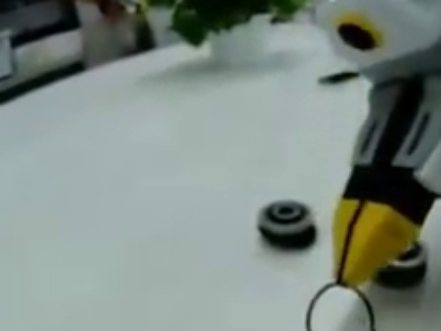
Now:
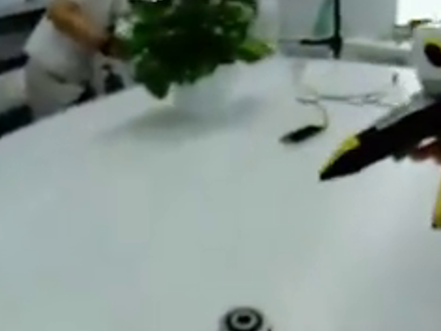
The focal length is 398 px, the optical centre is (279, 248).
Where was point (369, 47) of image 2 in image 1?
hidden
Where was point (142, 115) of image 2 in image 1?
[177, 65]
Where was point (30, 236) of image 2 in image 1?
[60, 159]
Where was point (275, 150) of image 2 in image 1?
[313, 91]
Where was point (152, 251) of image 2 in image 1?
[187, 164]
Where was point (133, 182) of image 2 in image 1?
[168, 113]
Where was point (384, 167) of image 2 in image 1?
hidden
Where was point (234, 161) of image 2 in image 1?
[272, 97]
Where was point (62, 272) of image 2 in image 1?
[91, 184]
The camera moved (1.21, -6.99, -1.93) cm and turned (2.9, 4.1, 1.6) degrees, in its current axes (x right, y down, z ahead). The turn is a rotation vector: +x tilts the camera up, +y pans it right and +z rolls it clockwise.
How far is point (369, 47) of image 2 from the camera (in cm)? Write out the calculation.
Match in image 1: hidden, so can't triangulate
Estimated depth ≈ 295.4 cm
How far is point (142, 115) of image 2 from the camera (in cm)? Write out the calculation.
Match in image 1: (177, 65)
Lens distortion: too large to triangulate
Estimated depth ≈ 95.4 cm
